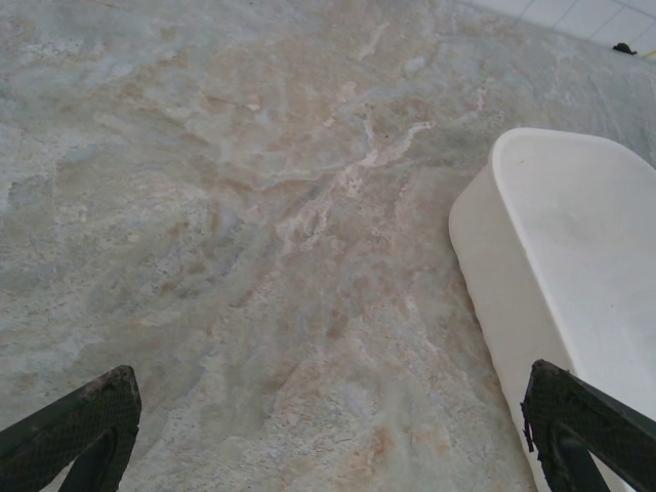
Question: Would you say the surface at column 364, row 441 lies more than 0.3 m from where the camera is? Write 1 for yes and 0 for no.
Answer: 0

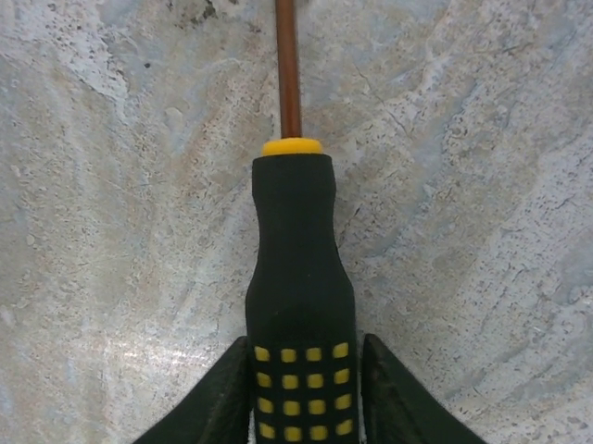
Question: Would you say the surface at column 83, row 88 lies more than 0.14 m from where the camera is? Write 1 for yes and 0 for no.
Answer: 0

